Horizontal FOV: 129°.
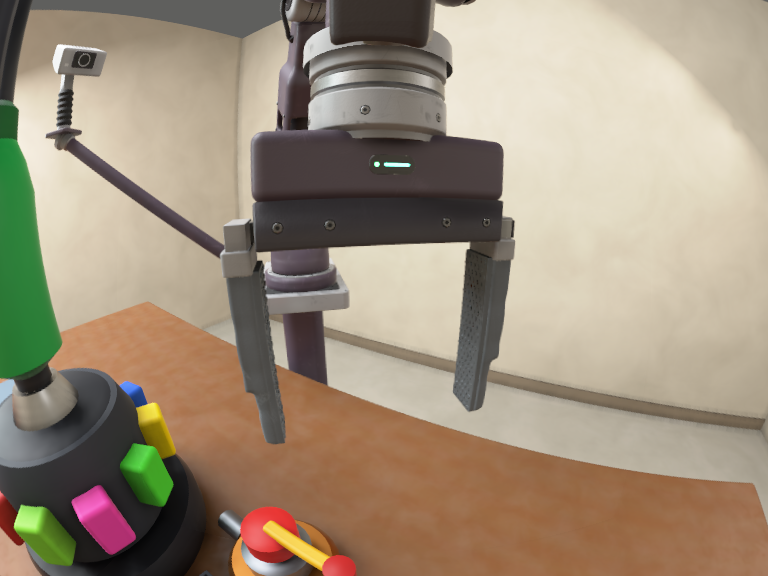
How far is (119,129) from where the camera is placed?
1.64 meters

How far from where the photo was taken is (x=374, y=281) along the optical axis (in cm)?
223.1

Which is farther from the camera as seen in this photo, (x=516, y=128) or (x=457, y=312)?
(x=457, y=312)

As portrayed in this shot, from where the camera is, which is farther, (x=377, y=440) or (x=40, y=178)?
(x=40, y=178)

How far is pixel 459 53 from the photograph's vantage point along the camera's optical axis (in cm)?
154.6

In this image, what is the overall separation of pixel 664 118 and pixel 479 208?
72.30 inches

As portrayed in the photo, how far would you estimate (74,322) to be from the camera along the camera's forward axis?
159.6 cm

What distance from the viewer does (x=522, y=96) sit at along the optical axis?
4.812 feet

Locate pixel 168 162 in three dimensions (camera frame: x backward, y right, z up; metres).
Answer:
(-2.057, -1.602, 0.933)

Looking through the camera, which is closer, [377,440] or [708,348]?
[377,440]

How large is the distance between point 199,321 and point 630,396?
317.6 centimetres

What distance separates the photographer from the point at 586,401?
1686mm

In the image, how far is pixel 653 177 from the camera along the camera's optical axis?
1243mm

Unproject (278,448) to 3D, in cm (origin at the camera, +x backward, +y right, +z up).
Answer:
(-46.0, -16.0, -24.4)

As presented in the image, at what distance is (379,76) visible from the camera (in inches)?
4.40

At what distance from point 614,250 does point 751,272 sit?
0.87m

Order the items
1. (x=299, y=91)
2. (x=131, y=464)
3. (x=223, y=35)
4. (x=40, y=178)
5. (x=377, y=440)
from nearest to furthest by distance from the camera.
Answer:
(x=131, y=464), (x=299, y=91), (x=377, y=440), (x=40, y=178), (x=223, y=35)

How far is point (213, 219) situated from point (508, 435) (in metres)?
2.62

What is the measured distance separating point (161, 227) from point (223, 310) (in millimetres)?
949

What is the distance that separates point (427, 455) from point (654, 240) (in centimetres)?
163.0

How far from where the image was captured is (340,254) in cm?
231.3

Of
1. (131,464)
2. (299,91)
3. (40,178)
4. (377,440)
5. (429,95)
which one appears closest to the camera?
(429,95)

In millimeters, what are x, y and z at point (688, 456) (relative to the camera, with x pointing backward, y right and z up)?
(-1104, 1584, -877)
